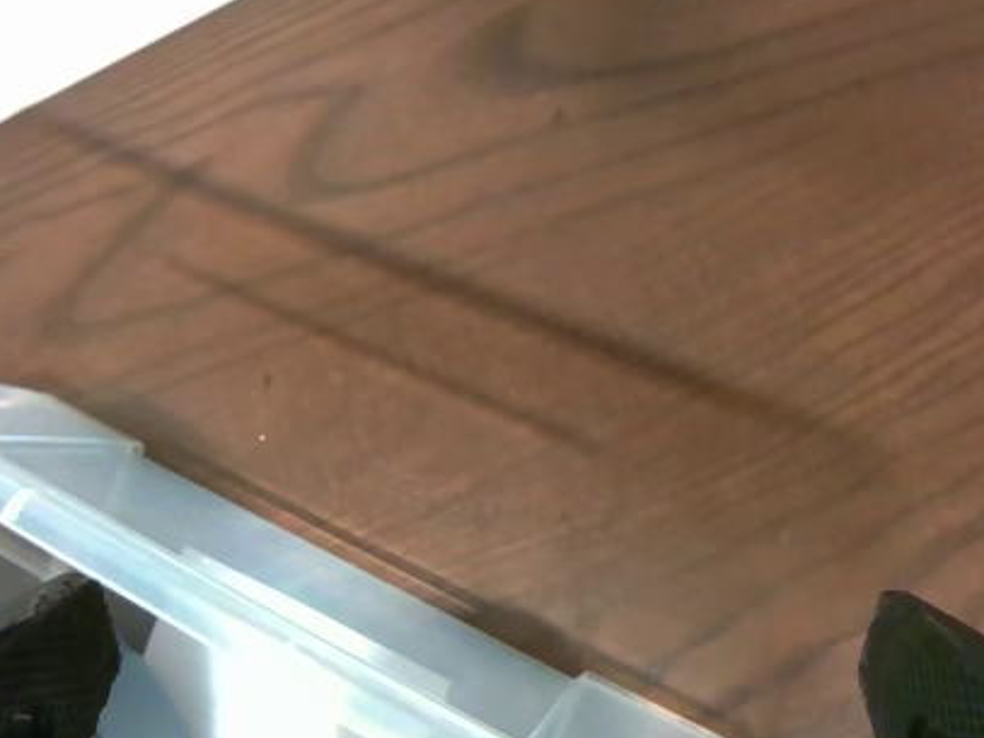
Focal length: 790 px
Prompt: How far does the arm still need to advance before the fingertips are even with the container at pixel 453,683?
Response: Roughly 5.9 in ahead of the tips.

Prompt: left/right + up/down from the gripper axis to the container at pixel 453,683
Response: It's 0.4 in left and 6.5 in down.

